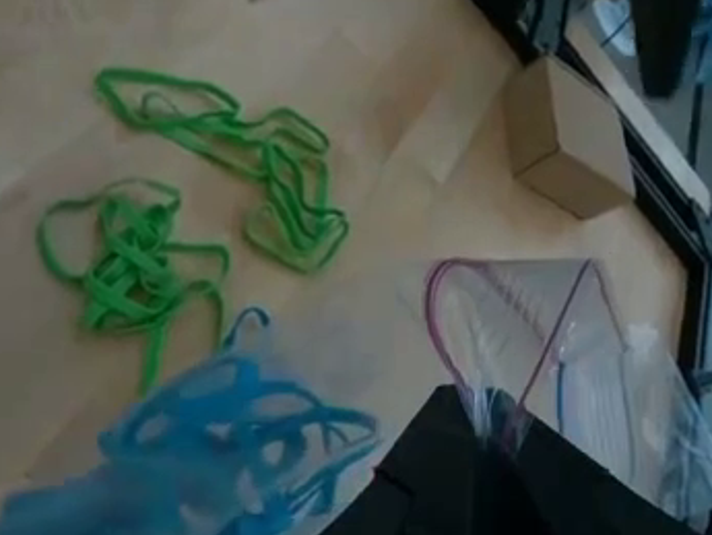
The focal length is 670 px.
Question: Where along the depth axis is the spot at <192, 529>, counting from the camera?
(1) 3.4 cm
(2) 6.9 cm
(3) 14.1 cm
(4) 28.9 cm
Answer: (4)

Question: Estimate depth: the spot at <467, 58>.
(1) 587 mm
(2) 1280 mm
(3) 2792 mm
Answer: (1)

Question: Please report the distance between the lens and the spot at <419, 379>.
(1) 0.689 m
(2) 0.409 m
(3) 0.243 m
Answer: (2)

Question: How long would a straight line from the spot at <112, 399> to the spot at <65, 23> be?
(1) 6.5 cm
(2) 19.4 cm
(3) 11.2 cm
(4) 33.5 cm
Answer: (2)

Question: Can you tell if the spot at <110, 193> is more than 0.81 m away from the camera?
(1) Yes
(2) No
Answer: (2)

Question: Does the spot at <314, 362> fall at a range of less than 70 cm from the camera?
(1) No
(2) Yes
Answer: (2)

